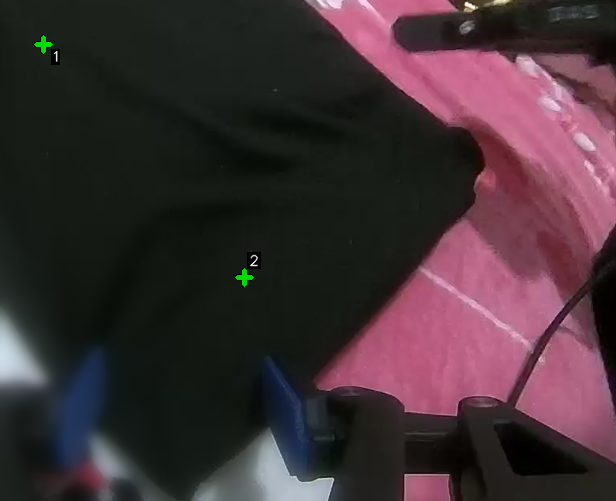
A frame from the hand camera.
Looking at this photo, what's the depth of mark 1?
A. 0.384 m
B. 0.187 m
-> B
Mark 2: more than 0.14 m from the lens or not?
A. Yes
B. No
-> A
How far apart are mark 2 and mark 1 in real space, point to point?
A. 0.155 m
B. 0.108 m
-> B
